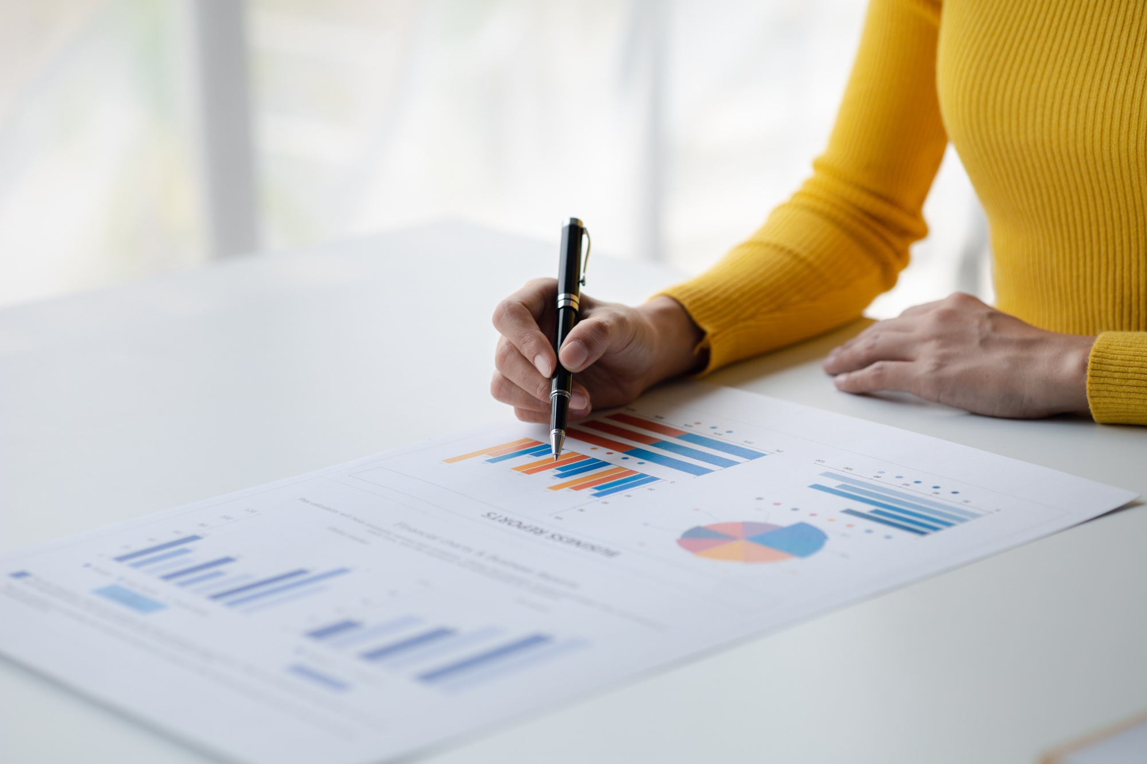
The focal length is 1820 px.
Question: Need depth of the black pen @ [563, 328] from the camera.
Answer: 101 cm

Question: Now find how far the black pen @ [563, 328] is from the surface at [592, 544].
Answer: 21 cm

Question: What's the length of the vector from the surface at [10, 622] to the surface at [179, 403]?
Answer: 27 cm

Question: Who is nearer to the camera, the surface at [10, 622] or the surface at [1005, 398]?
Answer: The surface at [10, 622]

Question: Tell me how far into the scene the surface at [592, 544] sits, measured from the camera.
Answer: 83 cm

